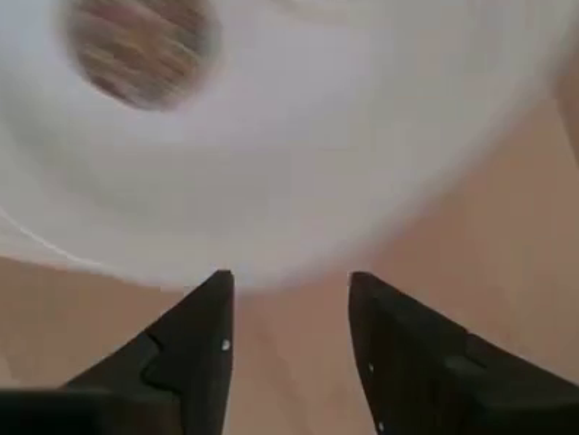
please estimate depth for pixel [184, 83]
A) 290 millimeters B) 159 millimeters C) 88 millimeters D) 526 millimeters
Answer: B)
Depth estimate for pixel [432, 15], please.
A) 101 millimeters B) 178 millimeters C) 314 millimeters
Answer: B)
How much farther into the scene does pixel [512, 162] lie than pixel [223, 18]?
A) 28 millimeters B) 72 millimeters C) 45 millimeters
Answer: A)
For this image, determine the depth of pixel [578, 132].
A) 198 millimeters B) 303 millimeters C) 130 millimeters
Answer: A)
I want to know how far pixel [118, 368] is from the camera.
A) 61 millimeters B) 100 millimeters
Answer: A)
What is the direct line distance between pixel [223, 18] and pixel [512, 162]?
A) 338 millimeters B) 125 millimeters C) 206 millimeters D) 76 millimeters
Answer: B)
